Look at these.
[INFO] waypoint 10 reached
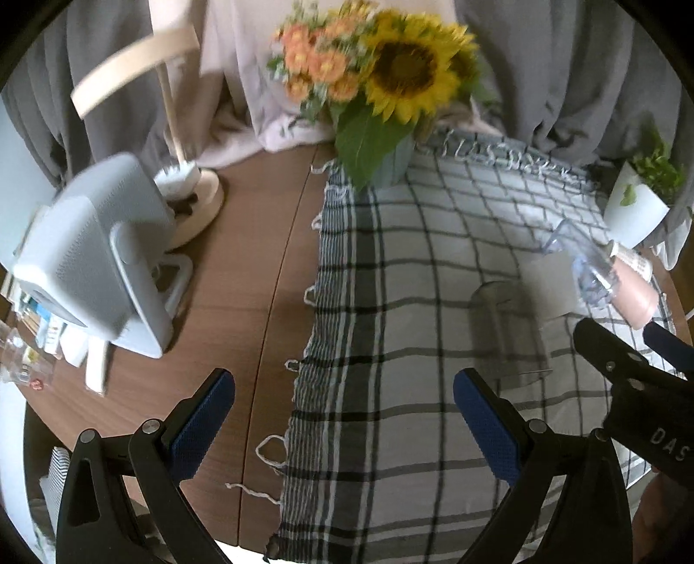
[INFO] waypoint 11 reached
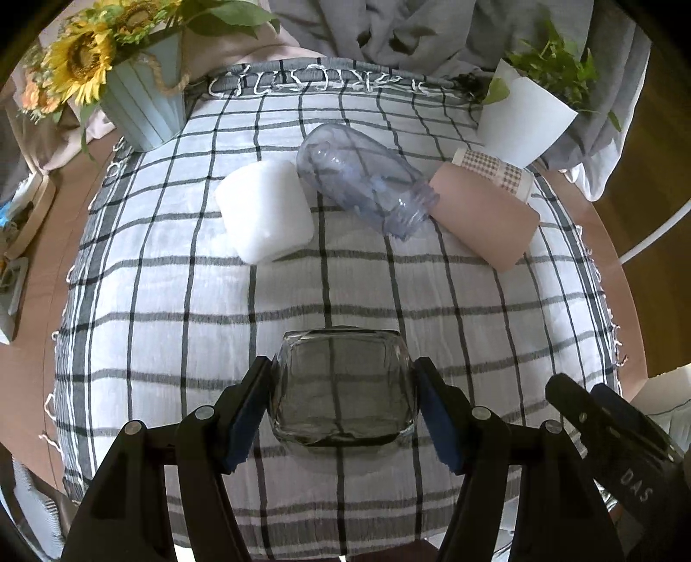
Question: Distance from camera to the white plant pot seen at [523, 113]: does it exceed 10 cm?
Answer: yes

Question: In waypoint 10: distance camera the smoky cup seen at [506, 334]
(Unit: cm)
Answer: 24.3 cm

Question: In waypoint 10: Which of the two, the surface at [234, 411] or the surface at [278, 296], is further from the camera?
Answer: the surface at [278, 296]

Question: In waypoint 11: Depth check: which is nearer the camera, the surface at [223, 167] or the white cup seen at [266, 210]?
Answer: the white cup seen at [266, 210]

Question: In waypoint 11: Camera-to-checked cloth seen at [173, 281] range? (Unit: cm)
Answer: 20.2 cm

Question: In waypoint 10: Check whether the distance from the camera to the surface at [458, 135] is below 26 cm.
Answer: no

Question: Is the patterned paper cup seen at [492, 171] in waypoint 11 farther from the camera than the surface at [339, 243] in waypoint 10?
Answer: no

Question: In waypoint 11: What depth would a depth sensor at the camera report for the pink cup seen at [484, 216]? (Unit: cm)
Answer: 20.0 cm

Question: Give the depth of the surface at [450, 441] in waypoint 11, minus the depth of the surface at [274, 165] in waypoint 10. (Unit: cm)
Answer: -36.3 cm

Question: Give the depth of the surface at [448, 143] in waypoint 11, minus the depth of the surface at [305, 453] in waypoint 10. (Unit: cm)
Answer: 12.0 cm

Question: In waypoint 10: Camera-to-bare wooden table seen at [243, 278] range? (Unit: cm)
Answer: 29.7 cm

